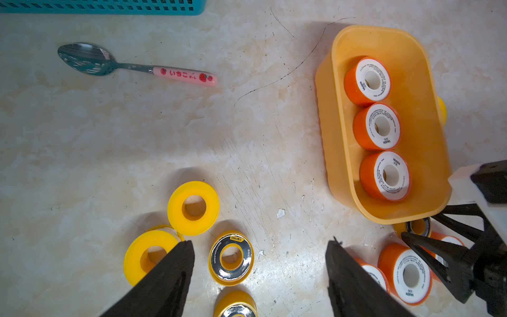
Moving straight along its axis, the tool tip reaches the level of the spoon at [137, 67] after 187 millimeters.
To bring the tool in line with the spoon at [137, 67], nudge it left.
